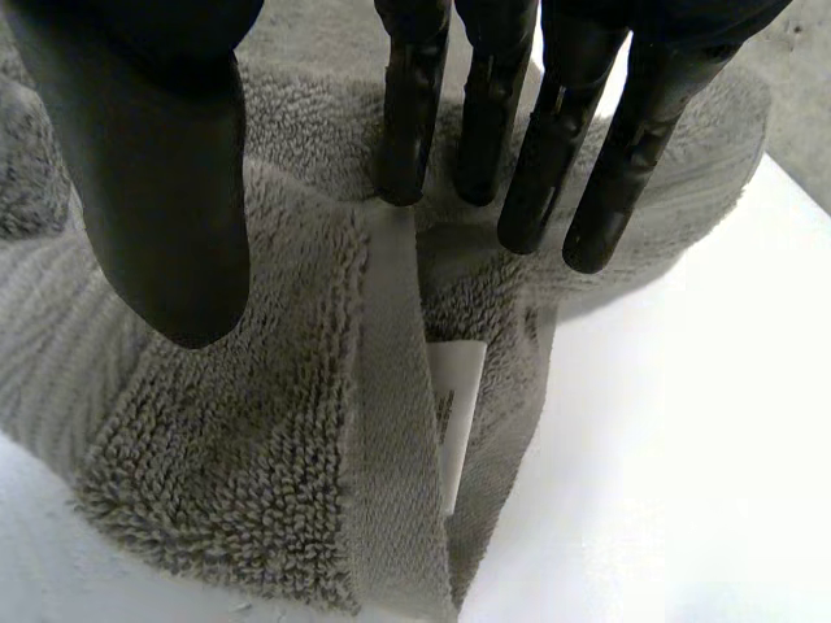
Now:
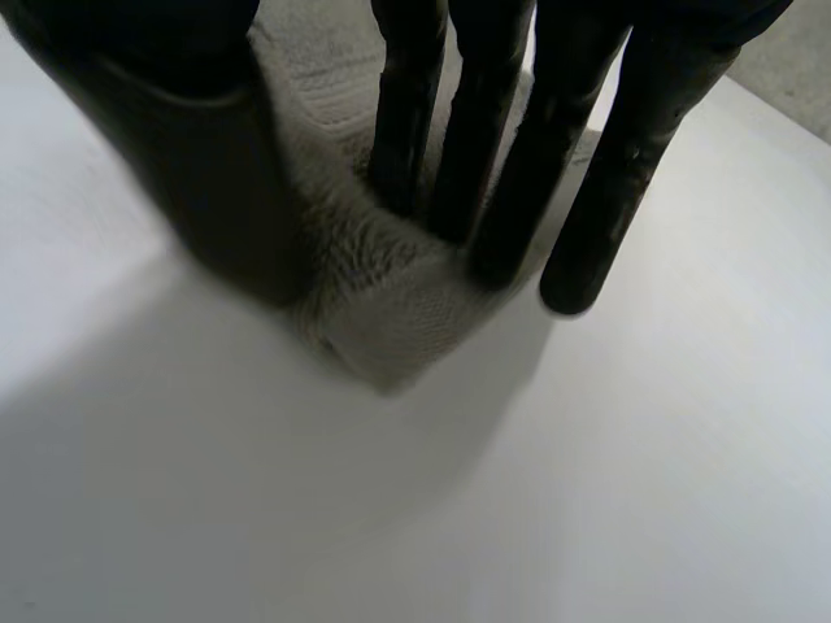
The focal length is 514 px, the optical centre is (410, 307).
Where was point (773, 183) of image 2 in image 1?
out of view
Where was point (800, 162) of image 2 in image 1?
out of view
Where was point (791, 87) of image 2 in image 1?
out of view
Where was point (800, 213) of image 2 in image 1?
out of view
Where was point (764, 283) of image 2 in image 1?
out of view
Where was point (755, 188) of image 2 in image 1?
out of view
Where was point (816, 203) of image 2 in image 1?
out of view
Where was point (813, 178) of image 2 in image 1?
out of view
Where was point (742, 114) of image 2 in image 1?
out of view
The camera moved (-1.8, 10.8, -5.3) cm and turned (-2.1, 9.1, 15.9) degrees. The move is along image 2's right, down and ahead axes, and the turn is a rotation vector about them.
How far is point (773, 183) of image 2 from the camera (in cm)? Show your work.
In image 1: out of view, so can't triangulate
Estimated depth ≈ 43.1 cm
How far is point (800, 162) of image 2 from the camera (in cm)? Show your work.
In image 1: out of view, so can't triangulate
Estimated depth ≈ 47.6 cm
